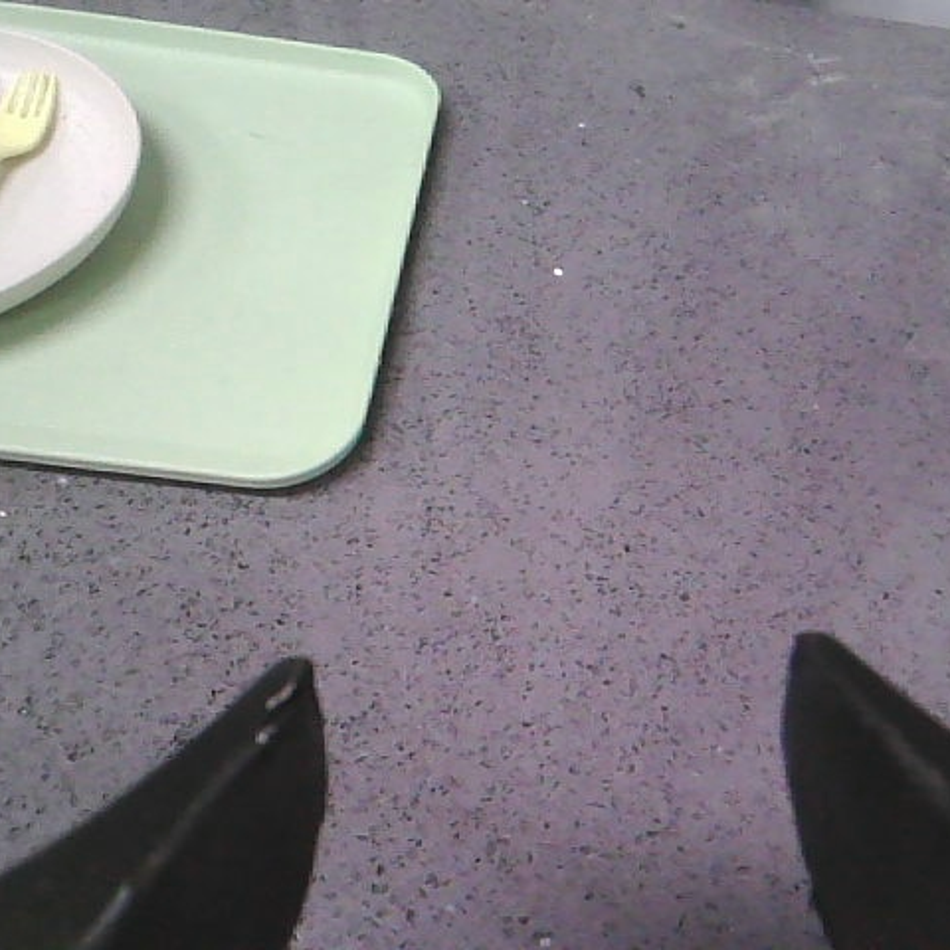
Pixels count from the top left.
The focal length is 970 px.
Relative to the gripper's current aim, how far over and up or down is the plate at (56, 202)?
Move the gripper 8.6 inches to the left and 0.9 inches up.
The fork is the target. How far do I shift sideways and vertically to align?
Adjust 9.7 inches to the left and 2.0 inches up.
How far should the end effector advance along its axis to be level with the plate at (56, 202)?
Approximately 13.4 inches.
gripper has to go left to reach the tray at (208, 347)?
yes
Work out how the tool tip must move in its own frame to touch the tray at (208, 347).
In the end effector's own frame, reaching the tray at (208, 347) takes a move of 5.4 inches to the left, 1.0 inches down and 11.0 inches forward.
